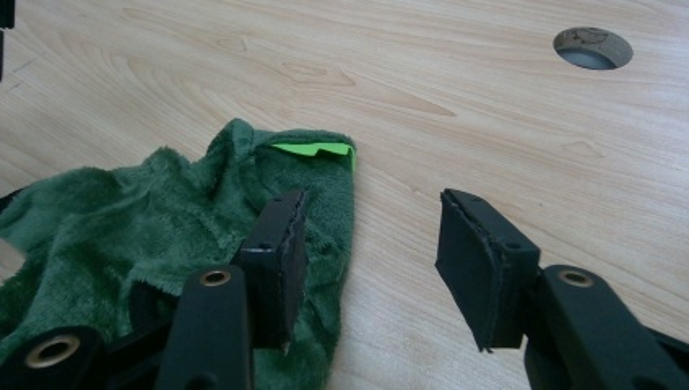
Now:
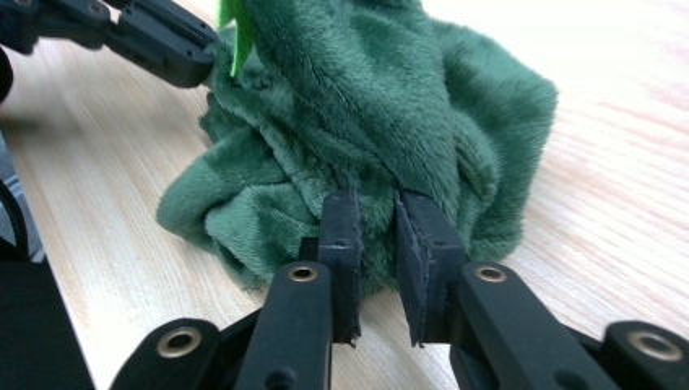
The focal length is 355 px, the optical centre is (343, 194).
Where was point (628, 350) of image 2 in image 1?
on the gripper
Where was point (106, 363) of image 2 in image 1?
out of view
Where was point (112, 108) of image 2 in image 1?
out of view
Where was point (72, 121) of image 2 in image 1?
out of view
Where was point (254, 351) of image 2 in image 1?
on the gripper
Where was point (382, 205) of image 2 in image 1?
moved
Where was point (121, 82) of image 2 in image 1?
out of view
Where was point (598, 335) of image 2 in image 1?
out of view
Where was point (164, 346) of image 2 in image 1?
on the gripper
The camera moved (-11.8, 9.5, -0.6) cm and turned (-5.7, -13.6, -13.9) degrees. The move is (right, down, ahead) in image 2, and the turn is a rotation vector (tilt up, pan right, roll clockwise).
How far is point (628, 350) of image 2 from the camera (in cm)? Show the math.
Match in image 1: it moves with the camera, so can't triangulate
Estimated depth ~ 5.2 cm
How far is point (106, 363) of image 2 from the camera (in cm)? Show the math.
Match in image 1: out of view, so can't triangulate
Estimated depth ~ 14.1 cm
